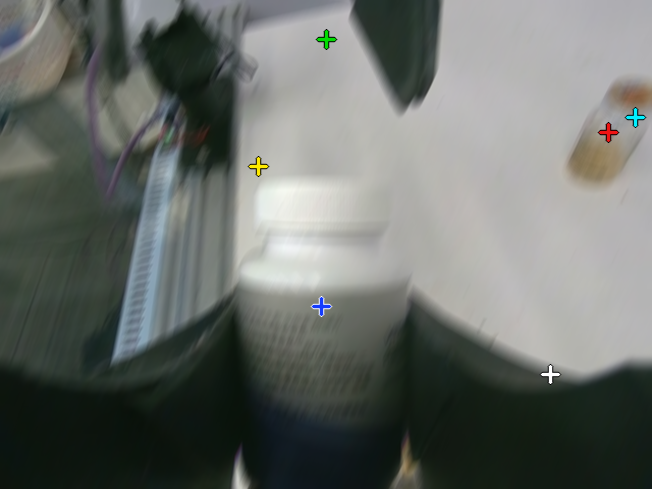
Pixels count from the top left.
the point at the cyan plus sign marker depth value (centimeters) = 34.5
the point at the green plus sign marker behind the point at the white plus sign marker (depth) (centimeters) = 56.7
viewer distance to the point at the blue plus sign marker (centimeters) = 9.3
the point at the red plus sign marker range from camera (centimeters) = 36.6
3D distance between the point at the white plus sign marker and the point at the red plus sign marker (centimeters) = 39.2
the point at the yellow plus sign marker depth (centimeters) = 50.5
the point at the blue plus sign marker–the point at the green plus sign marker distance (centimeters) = 64.6
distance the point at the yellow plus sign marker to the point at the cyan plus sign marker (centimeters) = 39.2
